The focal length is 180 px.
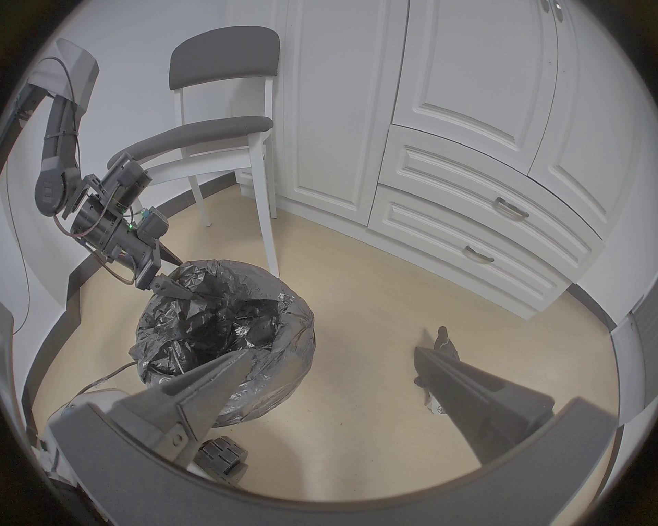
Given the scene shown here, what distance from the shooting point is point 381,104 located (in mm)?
379

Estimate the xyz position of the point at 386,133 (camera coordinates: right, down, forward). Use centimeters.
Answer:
(16.5, -37.4, 42.8)

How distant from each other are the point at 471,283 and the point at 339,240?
55.1 cm

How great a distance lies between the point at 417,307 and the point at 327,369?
33.8 centimetres

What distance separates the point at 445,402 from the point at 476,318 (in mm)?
651

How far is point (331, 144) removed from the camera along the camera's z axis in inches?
20.91

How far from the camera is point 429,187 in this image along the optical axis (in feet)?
1.478

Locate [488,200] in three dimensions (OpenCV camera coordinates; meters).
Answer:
(0.441, -0.173, 0.371)

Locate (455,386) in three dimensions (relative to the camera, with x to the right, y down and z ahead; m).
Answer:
(0.052, 0.051, 0.054)

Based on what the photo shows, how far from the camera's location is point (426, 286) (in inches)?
23.12

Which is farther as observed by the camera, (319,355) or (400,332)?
(400,332)

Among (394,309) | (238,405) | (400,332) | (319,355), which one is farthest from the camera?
(394,309)

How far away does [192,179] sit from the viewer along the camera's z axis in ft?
1.878

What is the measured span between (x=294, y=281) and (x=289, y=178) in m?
0.450

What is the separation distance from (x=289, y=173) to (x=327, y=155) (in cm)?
20.5

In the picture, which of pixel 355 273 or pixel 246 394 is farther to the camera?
pixel 355 273

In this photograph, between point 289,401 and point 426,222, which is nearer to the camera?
point 289,401

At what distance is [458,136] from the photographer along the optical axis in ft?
1.092

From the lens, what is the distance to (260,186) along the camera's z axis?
350 mm

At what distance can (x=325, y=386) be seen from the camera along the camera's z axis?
1.166 feet

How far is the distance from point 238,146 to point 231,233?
50.5 centimetres

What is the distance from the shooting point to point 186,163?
0.871 ft

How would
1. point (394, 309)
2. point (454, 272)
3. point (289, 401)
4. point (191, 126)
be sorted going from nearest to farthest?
point (191, 126), point (289, 401), point (394, 309), point (454, 272)
